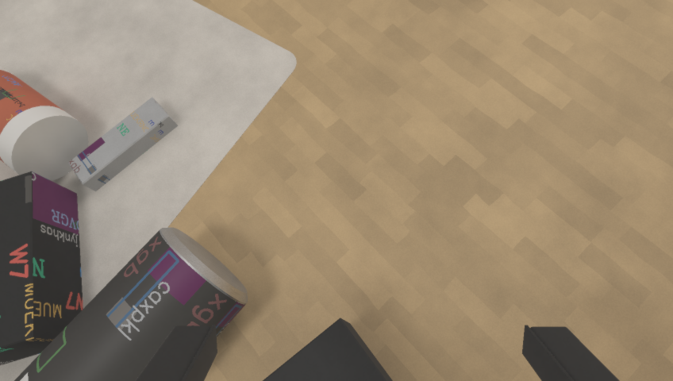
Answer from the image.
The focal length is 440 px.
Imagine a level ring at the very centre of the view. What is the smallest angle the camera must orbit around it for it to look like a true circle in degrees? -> 21°
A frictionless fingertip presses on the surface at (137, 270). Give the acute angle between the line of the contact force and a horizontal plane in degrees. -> 67°
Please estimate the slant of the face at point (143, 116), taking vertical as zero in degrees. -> 90°
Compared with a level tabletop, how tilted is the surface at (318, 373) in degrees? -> 0°
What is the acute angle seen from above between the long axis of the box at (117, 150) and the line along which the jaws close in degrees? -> 42°
